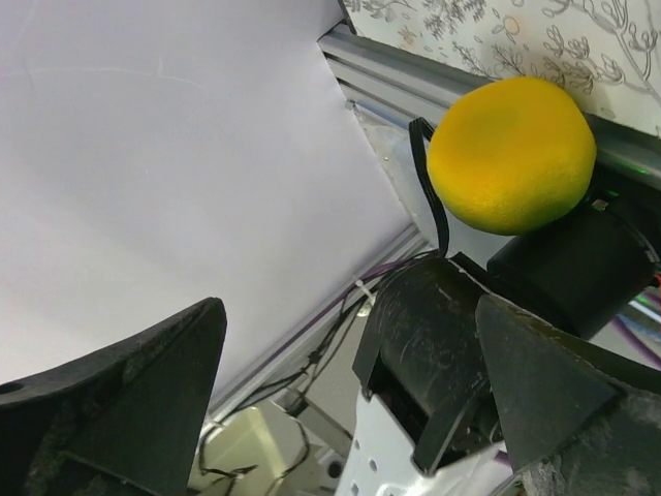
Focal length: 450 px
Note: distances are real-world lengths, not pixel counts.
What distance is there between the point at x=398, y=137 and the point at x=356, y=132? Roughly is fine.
Around 108 mm.
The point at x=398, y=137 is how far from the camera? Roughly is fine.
That's 404 mm.
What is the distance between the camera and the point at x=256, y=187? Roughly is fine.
It's 477 mm away.
